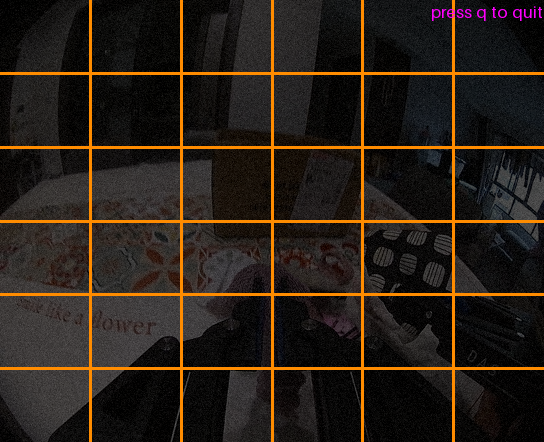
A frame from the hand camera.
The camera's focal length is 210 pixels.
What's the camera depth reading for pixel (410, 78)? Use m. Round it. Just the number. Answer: 1.8
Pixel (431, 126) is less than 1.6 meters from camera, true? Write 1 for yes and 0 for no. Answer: 0
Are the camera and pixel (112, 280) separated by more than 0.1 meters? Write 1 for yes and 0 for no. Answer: 1
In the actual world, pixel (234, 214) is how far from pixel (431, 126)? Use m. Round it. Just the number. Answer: 3.7
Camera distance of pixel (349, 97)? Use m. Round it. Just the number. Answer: 2.5
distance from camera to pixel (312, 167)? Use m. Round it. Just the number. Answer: 0.3
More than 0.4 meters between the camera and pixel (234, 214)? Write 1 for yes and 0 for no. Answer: 0
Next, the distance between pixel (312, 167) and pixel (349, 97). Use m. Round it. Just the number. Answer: 3.1
